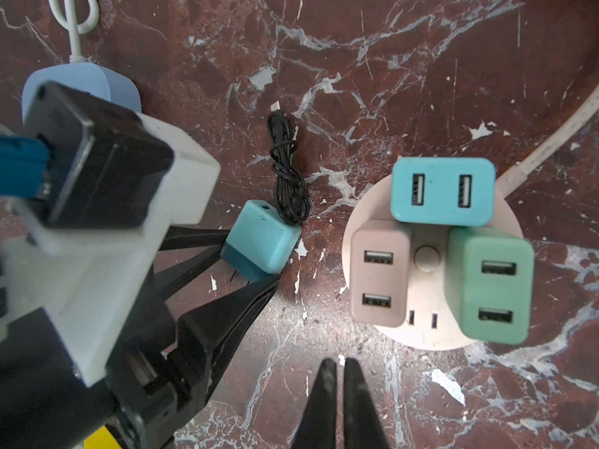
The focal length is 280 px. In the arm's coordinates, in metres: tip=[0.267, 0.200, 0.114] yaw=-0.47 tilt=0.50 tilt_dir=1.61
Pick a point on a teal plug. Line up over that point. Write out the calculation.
Teal plug: pixel (441, 190)
Where the gripper would land: (357, 328)
Error right in the image ≈ 0.035 m
Error up in the image ≈ 0.058 m
Image right, in the arm's axes = (cos(yaw), sin(yaw)) = (cos(-0.47), sin(-0.47)) = (0.892, -0.453)
Image up, in the arm's axes = (-sin(yaw), cos(yaw)) = (0.453, 0.892)
Move = error right × image right + error up × image up = 0.035 × (0.892, -0.453) + 0.058 × (0.453, 0.892) = (0.057, 0.036) m
Goal = tip + move = (0.267, 0.200) + (0.057, 0.036) = (0.324, 0.236) m
Distance to move = √(0.057² + 0.036²) = 0.067 m
Lined up before moving (within 0.02 m)? 0.067 ≥ 0.02, so no
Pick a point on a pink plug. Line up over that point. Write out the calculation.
Pink plug: pixel (379, 277)
Where the gripper would land: (357, 328)
Error right in the image ≈ 0.010 m
Error up in the image ≈ 0.022 m
Image right, in the arm's axes = (cos(yaw), sin(yaw)) = (cos(-0.47), sin(-0.47)) = (0.892, -0.453)
Image up, in the arm's axes = (-sin(yaw), cos(yaw)) = (0.453, 0.892)
Move = error right × image right + error up × image up = 0.010 × (0.892, -0.453) + 0.022 × (0.453, 0.892) = (0.019, 0.015) m
Goal = tip + move = (0.267, 0.200) + (0.019, 0.015) = (0.286, 0.215) m
Distance to move = √(0.019² + 0.015²) = 0.024 m
Lined up before moving (within 0.02 m)? 0.024 ≥ 0.02, so no
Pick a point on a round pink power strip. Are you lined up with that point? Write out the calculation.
Round pink power strip: pixel (423, 333)
Where the gripper would land: (357, 328)
Error right in the image ≈ 0.031 m
Error up in the image ≈ -0.018 m
Image right, in the arm's axes = (cos(yaw), sin(yaw)) = (cos(-0.47), sin(-0.47)) = (0.892, -0.453)
Image up, in the arm's axes = (-sin(yaw), cos(yaw)) = (0.453, 0.892)
Move = error right × image right + error up × image up = 0.031 × (0.892, -0.453) + (-0.018) × (0.453, 0.892) = (0.019, -0.030) m
Goal = tip + move = (0.267, 0.200) + (0.019, -0.030) = (0.286, 0.170) m
Distance to move = √(0.019² + (-0.030)²) = 0.036 m
Lined up (within 0.02 m)? 0.036 ≥ 0.02, so no
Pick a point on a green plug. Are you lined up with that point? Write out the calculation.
Green plug: pixel (494, 285)
Where the gripper would land: (357, 328)
Error right in the image ≈ 0.056 m
Error up in the image ≈ 0.023 m
Image right, in the arm's axes = (cos(yaw), sin(yaw)) = (cos(-0.47), sin(-0.47)) = (0.892, -0.453)
Image up, in the arm's axes = (-sin(yaw), cos(yaw)) = (0.453, 0.892)
Move = error right × image right + error up × image up = 0.056 × (0.892, -0.453) + 0.023 × (0.453, 0.892) = (0.060, -0.005) m
Goal = tip + move = (0.267, 0.200) + (0.060, -0.005) = (0.327, 0.195) m
Distance to move = √(0.060² + (-0.005)²) = 0.060 m
Lined up (within 0.02 m)? 0.060 ≥ 0.02, so no
